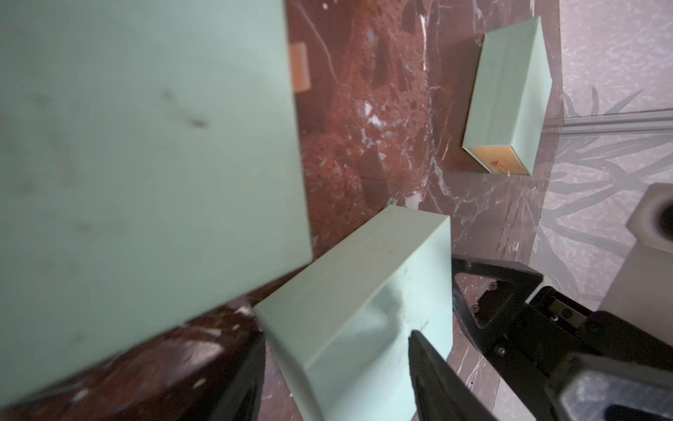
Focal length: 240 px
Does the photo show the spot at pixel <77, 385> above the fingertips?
No.
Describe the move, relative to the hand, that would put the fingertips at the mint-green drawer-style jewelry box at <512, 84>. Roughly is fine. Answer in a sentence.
The displacement from the fingertips to the mint-green drawer-style jewelry box at <512, 84> in the end-effector frame is 0.13 metres to the right, 0.09 metres up and 0.14 metres forward.
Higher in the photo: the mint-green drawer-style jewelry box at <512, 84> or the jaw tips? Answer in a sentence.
In the photo, the mint-green drawer-style jewelry box at <512, 84> appears higher than the jaw tips.
